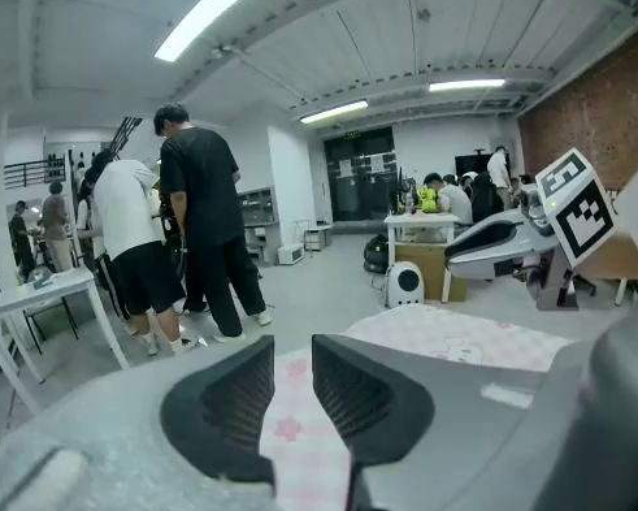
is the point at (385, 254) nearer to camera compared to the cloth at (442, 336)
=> no
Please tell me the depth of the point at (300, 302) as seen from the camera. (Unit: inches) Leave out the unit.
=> 78.6
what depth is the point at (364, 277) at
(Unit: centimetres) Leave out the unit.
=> 245.8
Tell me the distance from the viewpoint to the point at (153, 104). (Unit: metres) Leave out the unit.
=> 1.710
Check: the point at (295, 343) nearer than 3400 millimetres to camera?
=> yes
